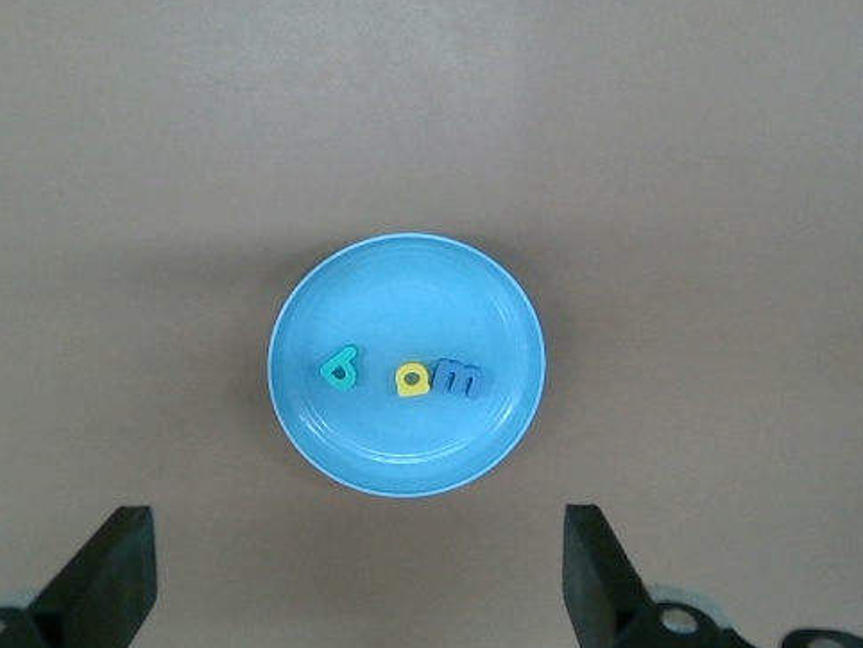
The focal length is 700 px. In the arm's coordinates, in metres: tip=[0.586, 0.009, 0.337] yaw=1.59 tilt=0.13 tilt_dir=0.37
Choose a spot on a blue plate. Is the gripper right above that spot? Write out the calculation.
Blue plate: at (405, 296)
Going straight down, the gripper lands at: (367, 247)
Error right in the image ≈ 0.026 m
Error up in the image ≈ -0.039 m
Image right, in the arm's axes = (cos(yaw), sin(yaw)) = (cos(1.59), sin(1.59)) = (-0.019, 1.000)
Image up, in the arm's axes = (-sin(yaw), cos(yaw)) = (-1.000, -0.019)
Move = error right × image right + error up × image up = 0.026 × (-0.019, 1.000) + (-0.039) × (-1.000, -0.019) = (0.039, 0.027) m
New position = tip + move = (0.586, 0.009) + (0.039, 0.027) = (0.625, 0.036) m
Length of the move = √(0.039² + 0.027²) = 0.047 m
Lined up (within 0.02 m)? 0.047 ≥ 0.02, so no
